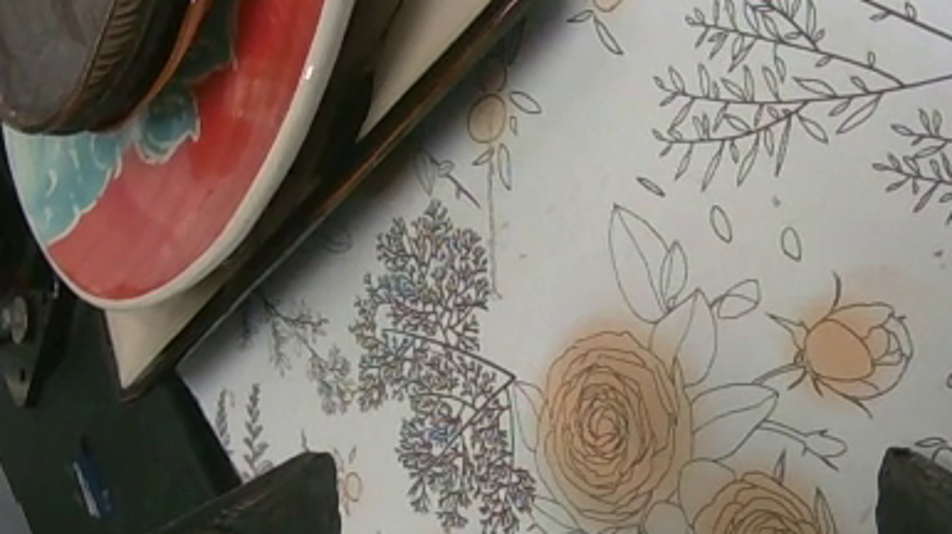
How far to go forward till I'm level with the plate near (134,208) (centimetres)? No need to be exact. Reply in plain English.
About 13 centimetres along the axis.
How big is the sideways gap from the hand to the plate near (134,208), and which way (centimetres)? No need to be exact. Reply in plain English.
Close to 14 centimetres to the left.
